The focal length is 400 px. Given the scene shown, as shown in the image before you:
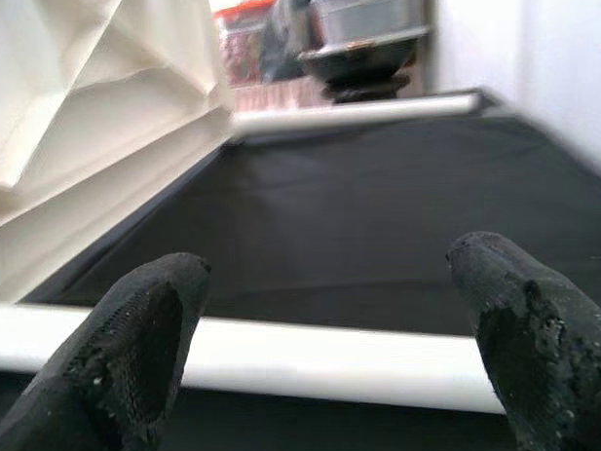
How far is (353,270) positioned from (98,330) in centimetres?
24.6

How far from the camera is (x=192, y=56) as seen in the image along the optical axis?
0.584 metres

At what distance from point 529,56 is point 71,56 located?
59.2cm

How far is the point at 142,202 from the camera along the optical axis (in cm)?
47.6

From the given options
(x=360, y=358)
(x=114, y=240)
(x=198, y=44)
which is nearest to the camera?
(x=360, y=358)

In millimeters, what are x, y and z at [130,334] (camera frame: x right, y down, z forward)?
(-28, 18, 65)

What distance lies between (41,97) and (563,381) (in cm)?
39.7

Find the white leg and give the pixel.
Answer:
[317,359]

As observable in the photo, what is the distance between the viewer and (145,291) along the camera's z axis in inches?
2.84

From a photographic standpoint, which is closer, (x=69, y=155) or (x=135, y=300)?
(x=135, y=300)

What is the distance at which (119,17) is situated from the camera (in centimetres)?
42.4

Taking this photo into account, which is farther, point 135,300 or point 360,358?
point 360,358

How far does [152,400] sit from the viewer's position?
6.9cm

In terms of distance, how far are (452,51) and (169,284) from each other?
3.346 ft

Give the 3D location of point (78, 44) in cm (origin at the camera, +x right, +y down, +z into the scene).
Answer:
(-21.7, -17.7, 37.9)

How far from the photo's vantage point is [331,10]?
1.113 meters

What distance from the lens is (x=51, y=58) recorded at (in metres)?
0.337

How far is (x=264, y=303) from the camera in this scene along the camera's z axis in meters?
0.277
